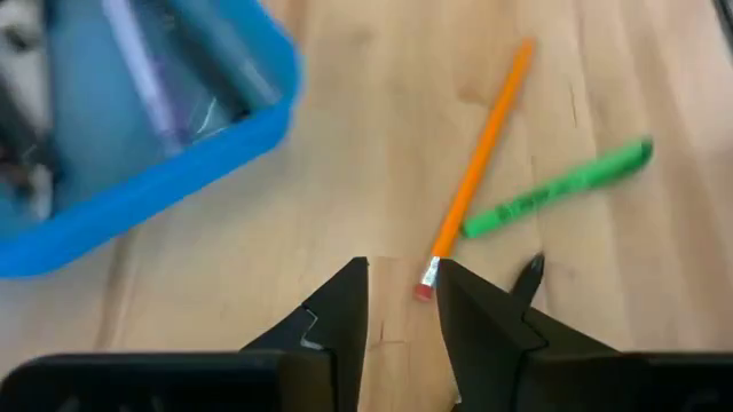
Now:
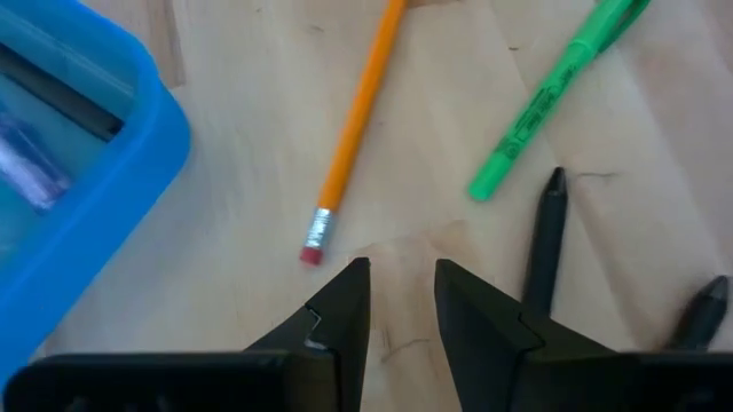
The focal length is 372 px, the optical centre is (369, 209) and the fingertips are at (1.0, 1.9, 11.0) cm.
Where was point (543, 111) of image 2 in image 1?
[536, 200]
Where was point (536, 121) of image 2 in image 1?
[529, 205]
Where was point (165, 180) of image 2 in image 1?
[253, 155]
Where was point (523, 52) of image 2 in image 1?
[538, 160]
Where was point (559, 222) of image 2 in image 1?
[531, 294]
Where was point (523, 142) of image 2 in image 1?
[515, 214]
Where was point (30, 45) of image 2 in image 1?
[190, 12]
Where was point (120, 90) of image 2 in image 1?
[258, 89]
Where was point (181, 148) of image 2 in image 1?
[275, 139]
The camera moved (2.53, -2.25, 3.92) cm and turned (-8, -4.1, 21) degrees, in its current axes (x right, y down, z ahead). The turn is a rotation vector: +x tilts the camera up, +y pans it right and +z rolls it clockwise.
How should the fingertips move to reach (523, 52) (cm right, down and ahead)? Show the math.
Match in image 1: (538, 160)
Lens distortion: small, but the shift is too small to rely on once the turn is undone
Depth ≈ 16.1 cm
Right of the camera = (x − centre x) × depth ÷ focal length = (523 − 369) × 16.1 ÷ 372 = 6.7 cm
Down from the camera = (y − centre y) × depth ÷ focal length = (52 − 209) × 16.1 ÷ 372 = -6.8 cm
Offset = (right, down, depth) − fingertips = (6.7, -6.8, 16.1) − (1.0, 1.9, 11.0) = (5.7, -8.7, 5.1) cm
Between the fingers? no
